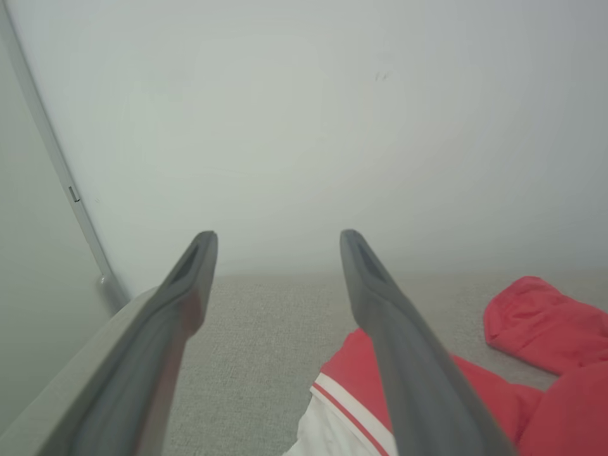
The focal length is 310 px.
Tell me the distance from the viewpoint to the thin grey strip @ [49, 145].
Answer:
57cm
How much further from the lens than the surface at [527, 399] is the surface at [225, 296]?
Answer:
25cm
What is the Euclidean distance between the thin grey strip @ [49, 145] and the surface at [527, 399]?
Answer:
79cm
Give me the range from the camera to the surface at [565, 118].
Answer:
48cm
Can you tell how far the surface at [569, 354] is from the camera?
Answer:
26cm
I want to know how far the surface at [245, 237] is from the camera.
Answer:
65cm
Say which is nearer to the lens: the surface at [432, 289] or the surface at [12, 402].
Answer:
the surface at [432, 289]
